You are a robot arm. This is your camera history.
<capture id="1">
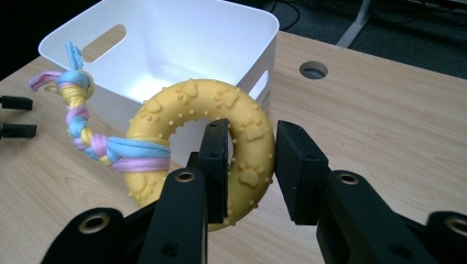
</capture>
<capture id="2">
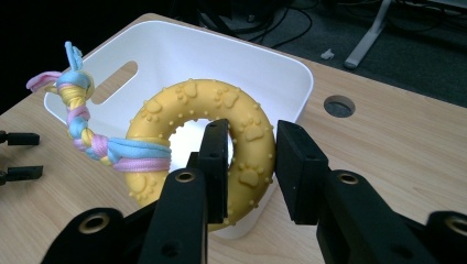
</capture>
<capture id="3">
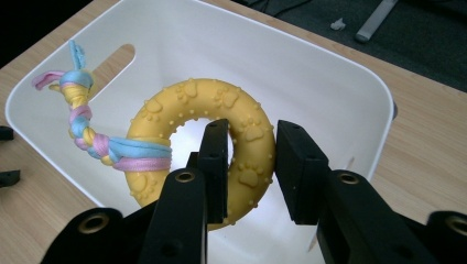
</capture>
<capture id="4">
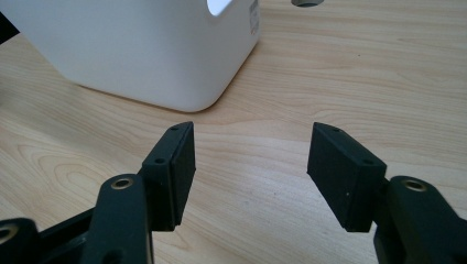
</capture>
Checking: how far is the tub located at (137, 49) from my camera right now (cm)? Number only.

19.5

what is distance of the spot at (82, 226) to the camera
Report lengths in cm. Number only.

6.6

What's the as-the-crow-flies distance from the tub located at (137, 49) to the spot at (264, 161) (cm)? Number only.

14.1

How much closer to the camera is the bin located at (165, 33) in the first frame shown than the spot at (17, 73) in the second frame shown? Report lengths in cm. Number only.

26.0

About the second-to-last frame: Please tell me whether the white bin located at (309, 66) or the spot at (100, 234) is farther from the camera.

white bin located at (309, 66)

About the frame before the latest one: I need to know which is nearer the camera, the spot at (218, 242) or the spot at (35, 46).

spot at (218, 242)

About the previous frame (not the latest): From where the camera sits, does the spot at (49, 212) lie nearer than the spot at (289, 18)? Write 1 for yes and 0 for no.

1

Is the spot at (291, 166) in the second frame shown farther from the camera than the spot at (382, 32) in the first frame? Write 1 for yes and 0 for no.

0

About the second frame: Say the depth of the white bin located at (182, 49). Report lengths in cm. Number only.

34.6

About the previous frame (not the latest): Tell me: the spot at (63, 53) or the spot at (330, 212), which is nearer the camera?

spot at (330, 212)

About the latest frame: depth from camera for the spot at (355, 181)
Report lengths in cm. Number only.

7.3

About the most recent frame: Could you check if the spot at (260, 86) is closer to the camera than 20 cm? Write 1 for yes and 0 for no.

0

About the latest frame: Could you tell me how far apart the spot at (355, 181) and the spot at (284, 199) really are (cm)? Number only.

11.5

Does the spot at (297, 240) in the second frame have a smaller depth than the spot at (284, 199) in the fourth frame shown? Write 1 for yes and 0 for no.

0

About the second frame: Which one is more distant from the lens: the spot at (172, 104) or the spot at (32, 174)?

spot at (32, 174)

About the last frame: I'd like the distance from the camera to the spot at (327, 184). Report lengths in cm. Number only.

8.8

